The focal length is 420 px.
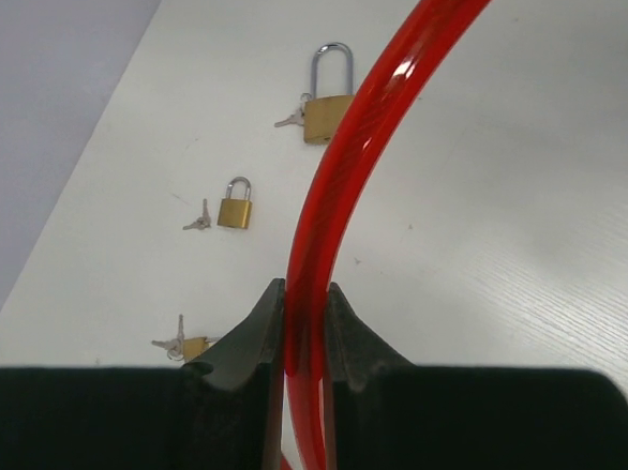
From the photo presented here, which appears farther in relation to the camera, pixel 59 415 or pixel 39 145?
pixel 39 145

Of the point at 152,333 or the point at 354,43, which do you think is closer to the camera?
the point at 354,43

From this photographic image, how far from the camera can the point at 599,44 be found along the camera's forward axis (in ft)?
1.167

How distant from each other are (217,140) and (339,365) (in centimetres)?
46.0

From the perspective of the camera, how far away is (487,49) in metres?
0.392

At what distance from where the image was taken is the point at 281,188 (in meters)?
0.455

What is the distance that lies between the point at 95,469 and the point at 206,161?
1.625ft

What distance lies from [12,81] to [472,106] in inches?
19.94

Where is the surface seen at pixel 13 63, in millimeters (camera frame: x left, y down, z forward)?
(341, -194, 467)

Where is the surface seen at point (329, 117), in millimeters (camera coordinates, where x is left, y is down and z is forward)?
(-16, -120, 425)

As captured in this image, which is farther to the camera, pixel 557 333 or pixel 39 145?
pixel 39 145

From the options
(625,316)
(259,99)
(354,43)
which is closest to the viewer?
(625,316)

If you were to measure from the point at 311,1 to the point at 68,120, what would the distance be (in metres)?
0.351

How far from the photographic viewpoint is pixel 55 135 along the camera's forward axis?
0.543m

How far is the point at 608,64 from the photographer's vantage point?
1.152 feet

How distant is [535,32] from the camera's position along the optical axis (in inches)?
14.85

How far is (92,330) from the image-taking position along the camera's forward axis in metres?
0.530

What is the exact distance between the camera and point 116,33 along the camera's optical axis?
0.544m

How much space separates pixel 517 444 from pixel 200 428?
0.099 feet

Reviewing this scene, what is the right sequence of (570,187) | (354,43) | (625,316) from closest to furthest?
(625,316), (570,187), (354,43)

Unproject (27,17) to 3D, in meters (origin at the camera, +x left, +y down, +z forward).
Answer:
(0.318, -0.241, 0.458)

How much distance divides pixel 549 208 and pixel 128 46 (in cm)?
55.4

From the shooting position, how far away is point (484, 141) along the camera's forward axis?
0.381 m
